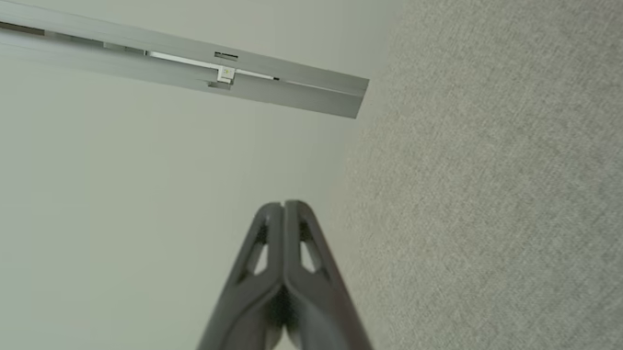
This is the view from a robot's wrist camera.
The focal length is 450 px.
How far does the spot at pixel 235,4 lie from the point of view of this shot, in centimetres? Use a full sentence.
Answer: The range from the camera to the spot at pixel 235,4 is 65.6 cm.
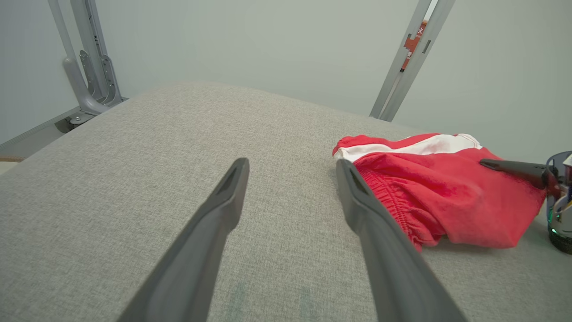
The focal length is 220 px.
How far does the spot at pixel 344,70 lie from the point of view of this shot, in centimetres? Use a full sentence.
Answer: The range from the camera to the spot at pixel 344,70 is 68.3 cm.
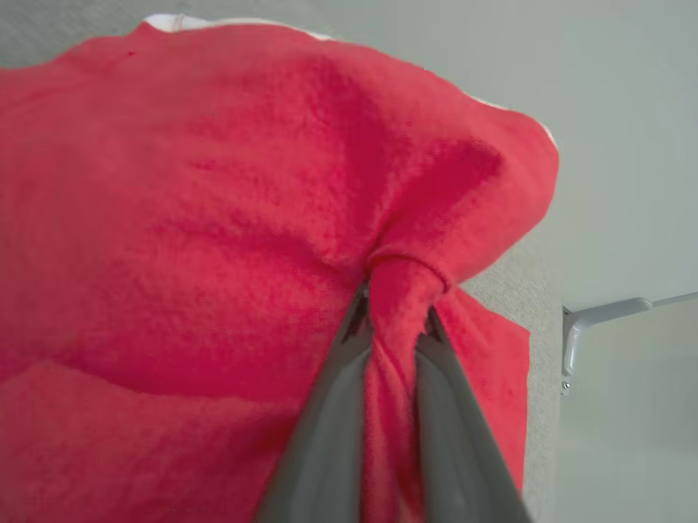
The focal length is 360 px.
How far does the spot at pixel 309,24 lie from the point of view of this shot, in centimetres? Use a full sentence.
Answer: The range from the camera to the spot at pixel 309,24 is 25.3 cm.
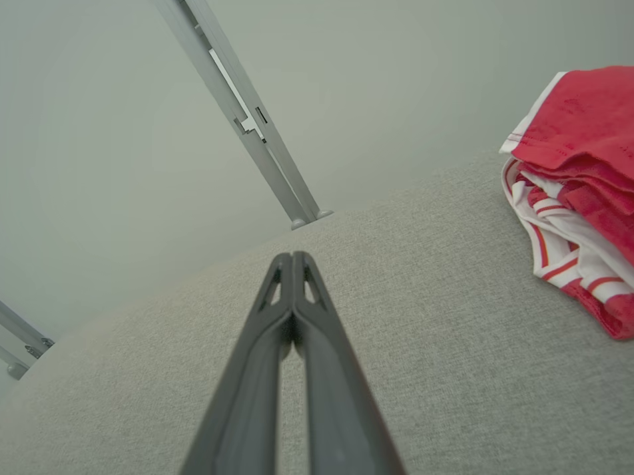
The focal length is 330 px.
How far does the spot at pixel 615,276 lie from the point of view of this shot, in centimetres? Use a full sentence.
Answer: The range from the camera to the spot at pixel 615,276 is 19.1 cm.
